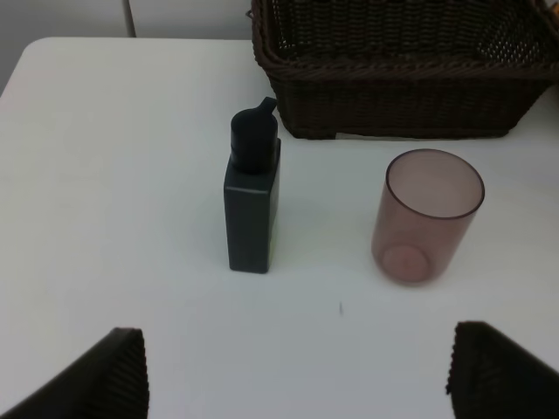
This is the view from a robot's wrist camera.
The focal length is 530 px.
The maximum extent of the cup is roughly 11.0 centimeters.
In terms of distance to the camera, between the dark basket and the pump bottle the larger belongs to the dark basket.
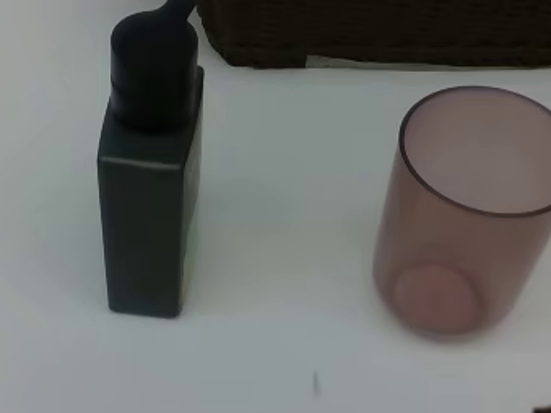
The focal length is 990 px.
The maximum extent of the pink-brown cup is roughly 10.9 centimeters.
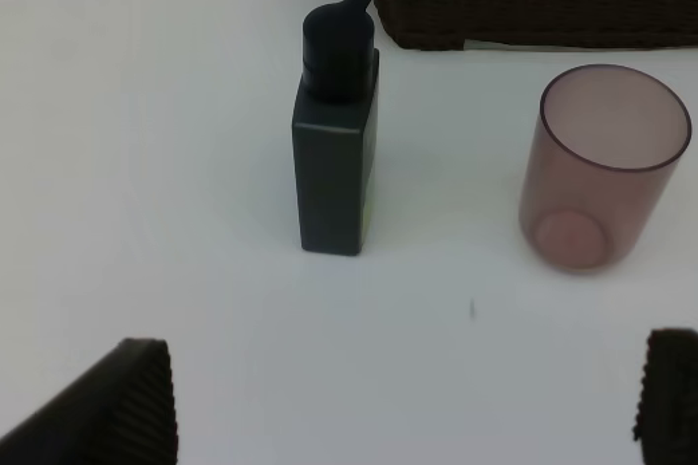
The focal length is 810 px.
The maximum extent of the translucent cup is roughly 11.0 centimeters.
